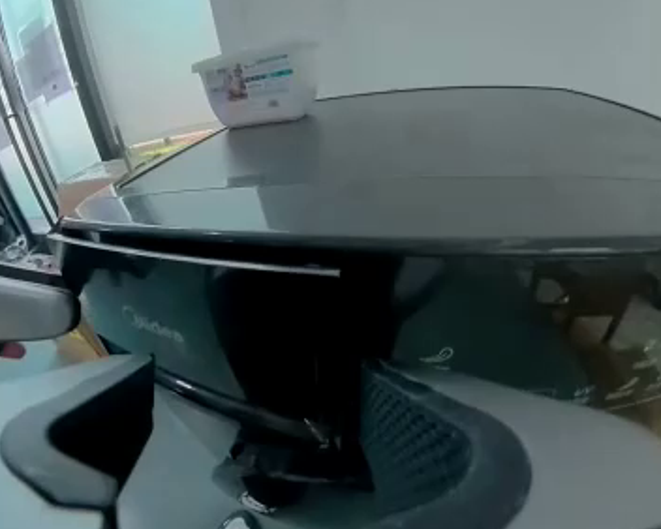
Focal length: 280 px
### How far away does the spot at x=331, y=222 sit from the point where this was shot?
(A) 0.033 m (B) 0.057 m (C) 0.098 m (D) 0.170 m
(C)

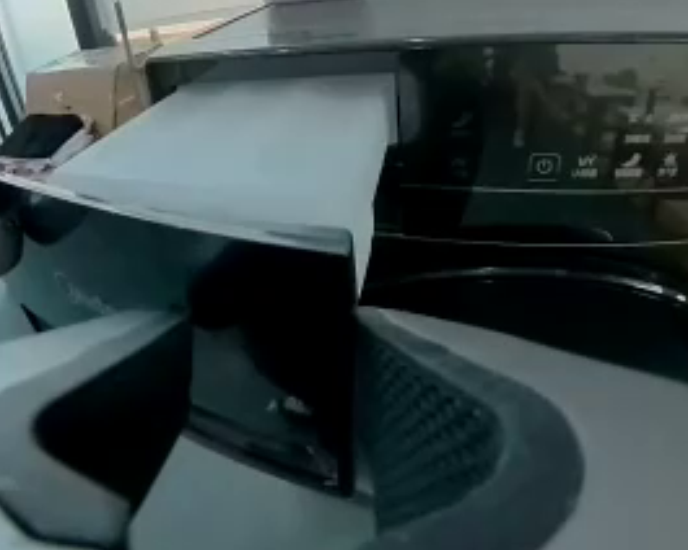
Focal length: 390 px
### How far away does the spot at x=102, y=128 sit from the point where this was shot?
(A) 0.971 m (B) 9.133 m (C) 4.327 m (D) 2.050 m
(A)

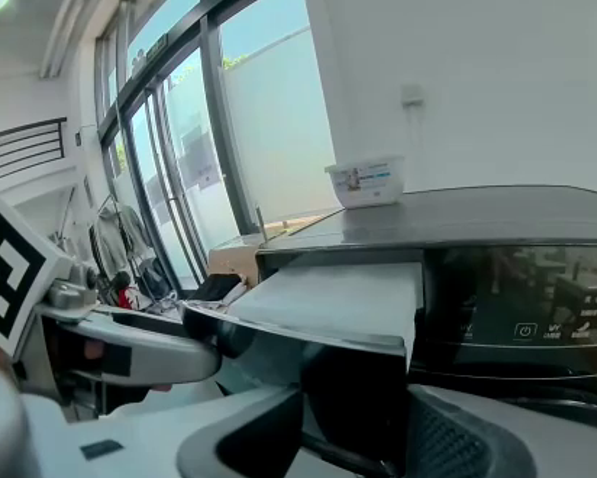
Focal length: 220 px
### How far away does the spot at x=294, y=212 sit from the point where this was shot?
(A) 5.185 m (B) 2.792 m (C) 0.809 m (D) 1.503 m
(D)

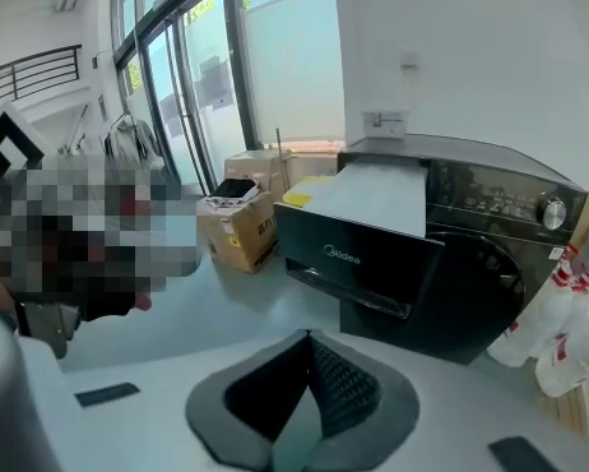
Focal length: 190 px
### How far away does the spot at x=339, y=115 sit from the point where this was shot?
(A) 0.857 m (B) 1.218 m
(B)

